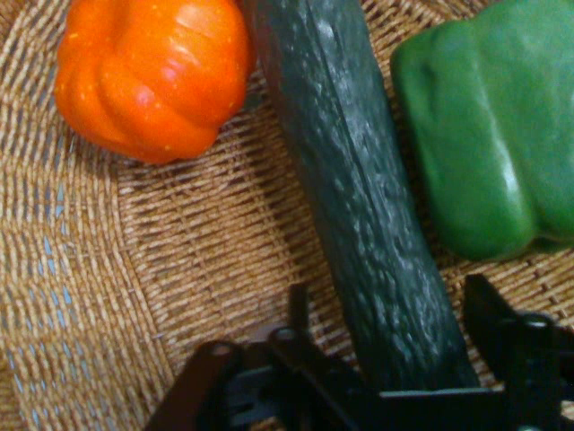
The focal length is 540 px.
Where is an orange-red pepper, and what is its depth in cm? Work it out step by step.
Position in the image: (148, 72)
Endpoints: (56, 81), (246, 81)
Span in the image = 246 - 56 = 190 px
Real span ≈ 7.0 cm
Depth = focal length × real span / span in the image = 540 × 7.0 / 190 = 19.9 cm
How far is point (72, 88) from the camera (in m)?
0.194
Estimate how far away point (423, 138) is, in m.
0.175
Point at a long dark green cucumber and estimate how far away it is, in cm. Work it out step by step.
Position in the image: (359, 180)
Endpoints: (313, 210), (406, 180)
Span in the image = √((406 - 313)² + (210 - 180)²) = 98 px
Real span ≈ 3.2 cm
Depth = focal length × real span / span in the image = 540 × 3.2 / 98 = 17.6 cm
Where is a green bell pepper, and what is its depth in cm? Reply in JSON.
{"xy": [489, 134], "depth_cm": 16.5}
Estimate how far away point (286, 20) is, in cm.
17.5
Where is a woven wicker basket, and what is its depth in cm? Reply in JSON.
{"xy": [81, 296], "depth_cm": 22.0}
